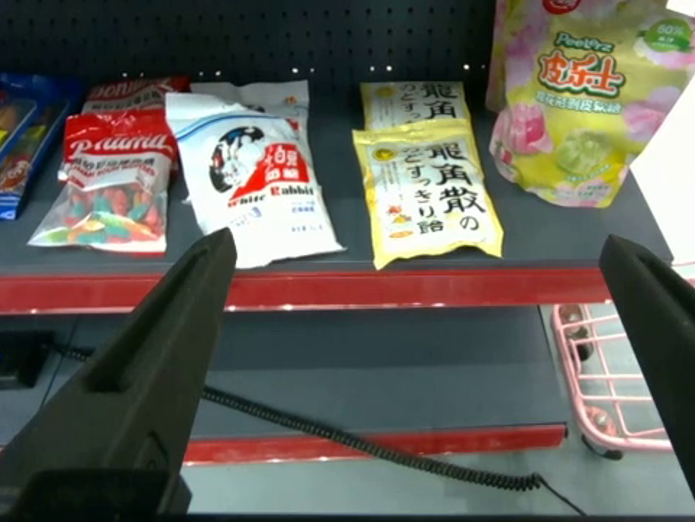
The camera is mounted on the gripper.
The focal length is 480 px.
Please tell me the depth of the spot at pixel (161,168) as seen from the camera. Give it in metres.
0.507 m
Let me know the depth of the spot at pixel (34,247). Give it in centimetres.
48.6 cm
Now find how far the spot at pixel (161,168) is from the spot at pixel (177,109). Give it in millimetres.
63 mm
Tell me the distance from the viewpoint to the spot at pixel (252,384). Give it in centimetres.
78.9 cm
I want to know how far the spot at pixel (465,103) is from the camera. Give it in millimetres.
568 mm
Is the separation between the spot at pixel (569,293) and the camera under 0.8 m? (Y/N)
Y
